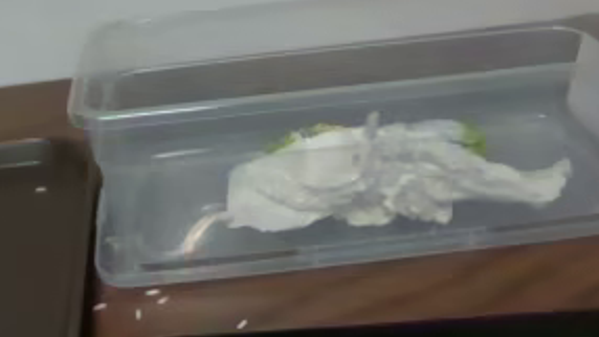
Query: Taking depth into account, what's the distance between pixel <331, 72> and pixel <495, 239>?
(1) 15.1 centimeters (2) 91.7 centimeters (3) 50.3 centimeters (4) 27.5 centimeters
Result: (1)
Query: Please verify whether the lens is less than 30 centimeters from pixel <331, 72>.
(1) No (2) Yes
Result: (1)
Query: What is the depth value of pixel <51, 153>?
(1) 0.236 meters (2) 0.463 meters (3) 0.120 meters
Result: (2)
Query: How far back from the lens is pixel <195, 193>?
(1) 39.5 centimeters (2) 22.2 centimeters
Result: (1)
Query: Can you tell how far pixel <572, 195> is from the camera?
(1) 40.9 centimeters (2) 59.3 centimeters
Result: (1)
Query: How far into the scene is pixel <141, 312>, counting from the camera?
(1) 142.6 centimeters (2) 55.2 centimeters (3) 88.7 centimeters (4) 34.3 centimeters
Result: (4)
